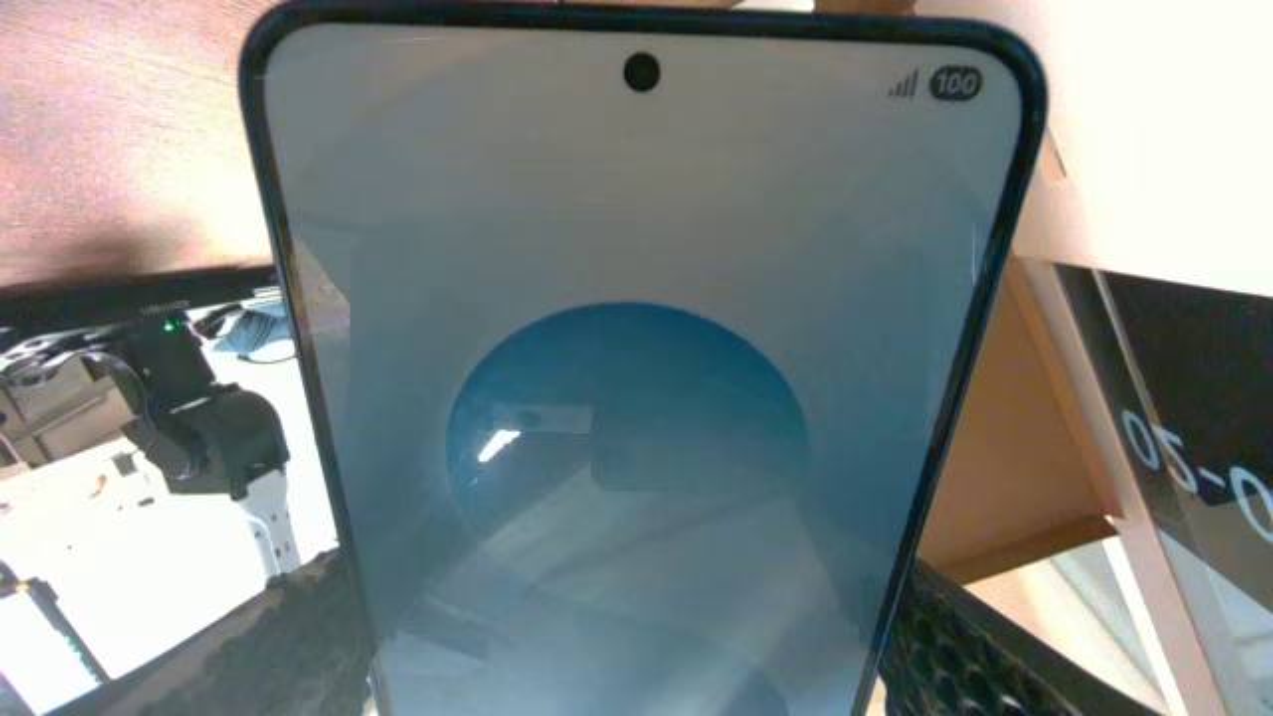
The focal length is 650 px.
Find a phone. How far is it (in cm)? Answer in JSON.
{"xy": [643, 219], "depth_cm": 6.6}
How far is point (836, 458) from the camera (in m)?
0.077
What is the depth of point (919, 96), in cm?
6.1
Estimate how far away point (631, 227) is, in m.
0.066
